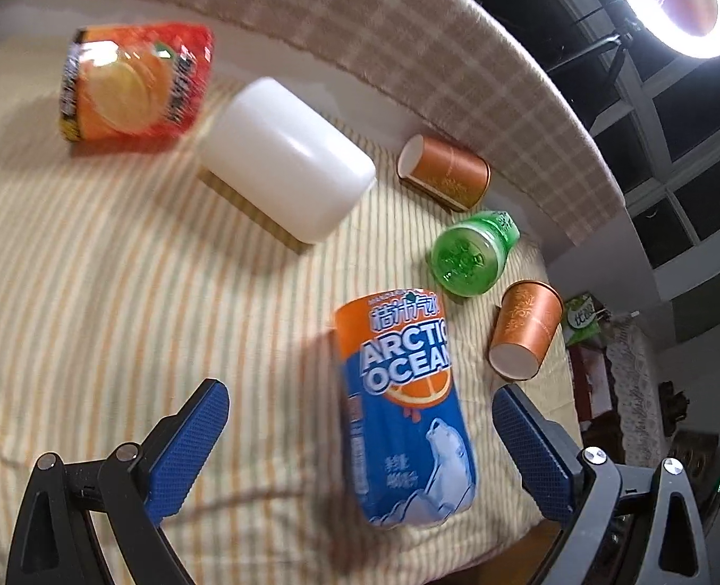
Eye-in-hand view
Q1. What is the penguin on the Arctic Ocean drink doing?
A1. It's a polar bear, not a penguin.

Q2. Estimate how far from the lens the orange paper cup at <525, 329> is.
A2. approx. 27.2 cm

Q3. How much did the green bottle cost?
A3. I can't tell its price from the photo.

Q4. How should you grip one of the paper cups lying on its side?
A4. Gently, so it doesn't get crushed.

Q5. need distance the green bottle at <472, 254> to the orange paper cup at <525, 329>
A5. approx. 8.6 cm

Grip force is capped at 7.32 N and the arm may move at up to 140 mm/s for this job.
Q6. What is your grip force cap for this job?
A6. My grip force is capped at 7.32 N.

